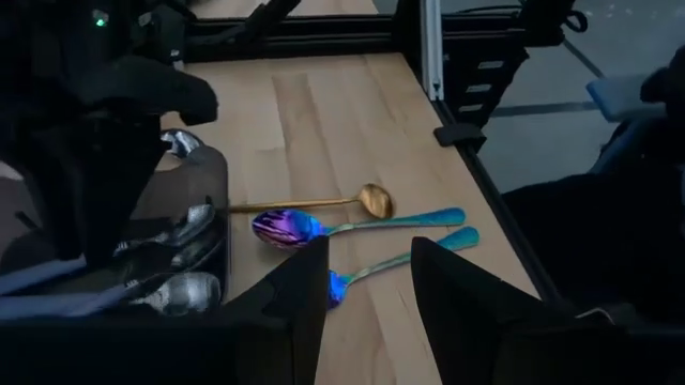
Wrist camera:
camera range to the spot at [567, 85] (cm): 203.3
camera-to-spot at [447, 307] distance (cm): 7.8
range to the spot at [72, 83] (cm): 15.2
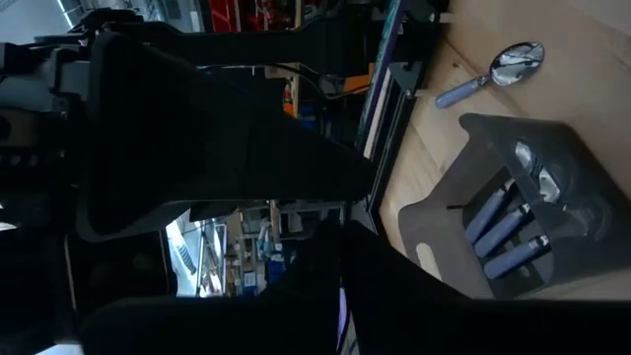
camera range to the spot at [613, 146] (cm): 21.9
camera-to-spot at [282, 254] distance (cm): 421.3
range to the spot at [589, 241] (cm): 22.4
